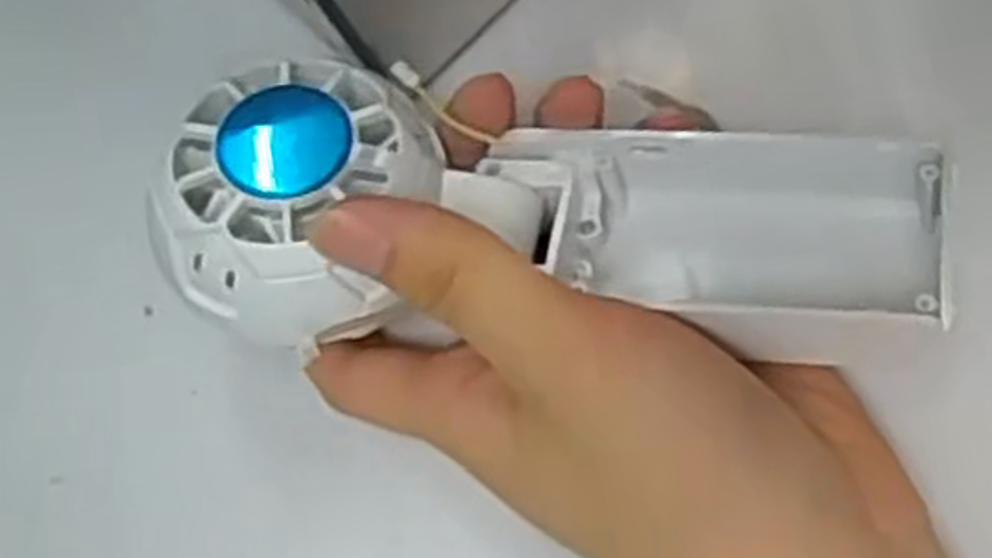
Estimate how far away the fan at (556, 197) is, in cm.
27.9
